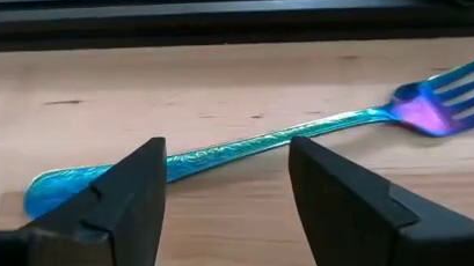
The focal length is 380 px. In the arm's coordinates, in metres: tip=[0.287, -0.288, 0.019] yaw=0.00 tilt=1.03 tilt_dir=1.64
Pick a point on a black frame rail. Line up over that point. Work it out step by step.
Black frame rail: at (166, 0)
Spot straight below the gripper: (237, 192)
Gap right in the image ≈ -0.030 m
Gap up in the image ≈ 0.104 m
Image right, in the arm's axes = (cos(yaw), sin(yaw)) = (cos(0.00), sin(0.00)) = (1.000, 0.000)
Image up, in the arm's axes = (-sin(yaw), cos(yaw)) = (0.000, 1.000)
Move = gap right · image right + gap up · image up = -0.030 · (1.000, 0.000) + 0.104 · (0.000, 1.000) = (-0.030, 0.104) m
New position = tip + move = (0.287, -0.288) + (-0.030, 0.104) = (0.257, -0.184) m
Distance to move = √((-0.030)² + 0.104²) = 0.108 m
Lined up already (within 0.02 m)? 0.108 ≥ 0.02, so no
